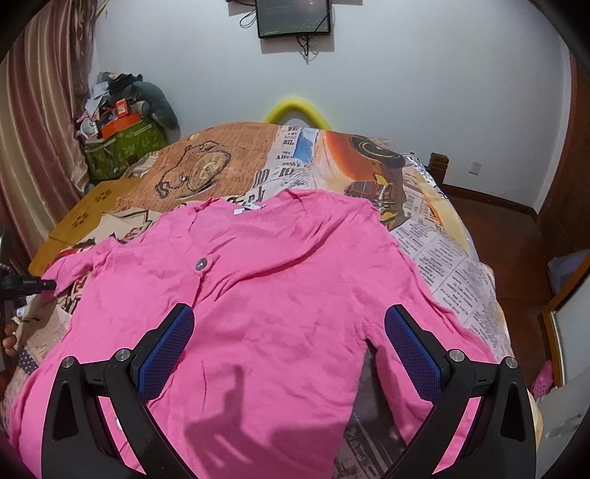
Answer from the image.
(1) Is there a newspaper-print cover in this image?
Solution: yes
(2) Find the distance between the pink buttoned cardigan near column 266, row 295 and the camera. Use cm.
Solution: 19.3
